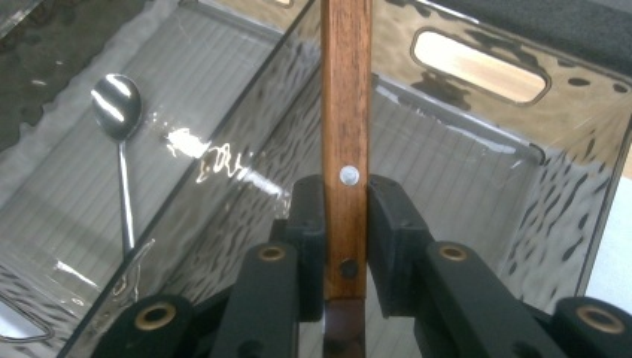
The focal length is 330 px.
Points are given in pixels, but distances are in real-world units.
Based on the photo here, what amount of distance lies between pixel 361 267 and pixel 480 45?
0.564 ft

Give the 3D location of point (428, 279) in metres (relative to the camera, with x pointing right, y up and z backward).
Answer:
(0.023, -0.020, -0.065)

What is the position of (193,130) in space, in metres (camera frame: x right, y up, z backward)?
(-0.094, 0.037, -0.248)

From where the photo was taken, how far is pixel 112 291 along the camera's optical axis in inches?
5.49

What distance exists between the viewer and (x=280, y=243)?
0.231ft

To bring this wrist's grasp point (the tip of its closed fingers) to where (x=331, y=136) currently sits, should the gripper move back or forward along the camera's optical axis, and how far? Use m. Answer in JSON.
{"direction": "back", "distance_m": 0.032}

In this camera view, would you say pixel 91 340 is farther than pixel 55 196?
No

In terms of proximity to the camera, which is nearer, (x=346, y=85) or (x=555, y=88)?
(x=346, y=85)

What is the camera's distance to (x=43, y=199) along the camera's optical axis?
23.1cm

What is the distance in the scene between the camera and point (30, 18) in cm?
20.2

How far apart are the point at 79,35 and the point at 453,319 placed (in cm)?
29.7

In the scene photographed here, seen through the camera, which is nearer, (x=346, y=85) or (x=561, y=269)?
(x=346, y=85)

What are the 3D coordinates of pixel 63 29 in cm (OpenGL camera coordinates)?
(-17.5, 10.4, -22.3)

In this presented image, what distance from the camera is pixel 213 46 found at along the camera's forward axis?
0.906 ft

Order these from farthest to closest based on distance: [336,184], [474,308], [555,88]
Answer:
[555,88] → [336,184] → [474,308]

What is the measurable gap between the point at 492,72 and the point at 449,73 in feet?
0.09

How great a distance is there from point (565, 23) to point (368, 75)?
1.40 m

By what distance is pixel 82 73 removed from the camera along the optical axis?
25.1cm

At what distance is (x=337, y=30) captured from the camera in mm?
82

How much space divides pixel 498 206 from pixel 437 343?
190 mm

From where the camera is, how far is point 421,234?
6.9 centimetres

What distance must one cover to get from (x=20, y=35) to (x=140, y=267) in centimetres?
17.4

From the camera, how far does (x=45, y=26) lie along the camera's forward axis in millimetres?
212

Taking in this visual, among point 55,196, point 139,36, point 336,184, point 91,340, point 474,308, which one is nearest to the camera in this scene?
point 474,308

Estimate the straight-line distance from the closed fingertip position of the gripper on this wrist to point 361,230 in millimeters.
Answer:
32

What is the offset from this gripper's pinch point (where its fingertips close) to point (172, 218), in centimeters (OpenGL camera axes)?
(-7.9, -1.3, -4.5)

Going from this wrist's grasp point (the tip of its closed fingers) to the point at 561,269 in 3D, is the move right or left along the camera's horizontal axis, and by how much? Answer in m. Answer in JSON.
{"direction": "right", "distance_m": 0.104}
